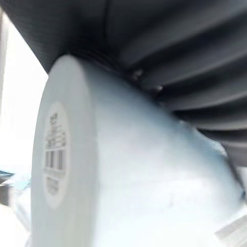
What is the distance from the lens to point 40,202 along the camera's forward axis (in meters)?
0.08

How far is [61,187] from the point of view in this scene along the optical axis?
6.5 centimetres

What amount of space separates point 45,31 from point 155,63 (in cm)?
4.6

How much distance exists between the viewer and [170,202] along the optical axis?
60mm

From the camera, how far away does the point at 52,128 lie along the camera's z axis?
7.8cm

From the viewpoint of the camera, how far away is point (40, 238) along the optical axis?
7.7 centimetres

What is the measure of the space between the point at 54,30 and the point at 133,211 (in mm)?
75

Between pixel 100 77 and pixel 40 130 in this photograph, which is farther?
pixel 40 130

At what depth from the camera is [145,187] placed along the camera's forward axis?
5.5cm

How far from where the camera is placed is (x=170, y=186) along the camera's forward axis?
0.06m

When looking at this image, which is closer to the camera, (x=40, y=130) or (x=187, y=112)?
(x=187, y=112)

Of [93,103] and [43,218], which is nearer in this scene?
[93,103]

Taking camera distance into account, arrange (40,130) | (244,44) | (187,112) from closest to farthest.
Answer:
(244,44)
(187,112)
(40,130)

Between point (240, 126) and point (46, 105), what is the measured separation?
92 millimetres

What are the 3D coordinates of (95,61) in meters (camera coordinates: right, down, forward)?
(-0.011, -0.026, 0.067)

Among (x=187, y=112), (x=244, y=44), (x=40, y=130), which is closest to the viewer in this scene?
(x=244, y=44)

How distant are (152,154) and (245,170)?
0.158 feet

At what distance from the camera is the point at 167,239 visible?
0.06 m

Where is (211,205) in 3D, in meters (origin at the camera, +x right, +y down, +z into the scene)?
(0.042, 0.039, 0.070)

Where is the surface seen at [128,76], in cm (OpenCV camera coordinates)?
(0.2, -2.0, 6.9)

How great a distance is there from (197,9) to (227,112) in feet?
0.12

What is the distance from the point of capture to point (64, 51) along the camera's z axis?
0.237 feet

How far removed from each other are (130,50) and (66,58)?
2.8cm
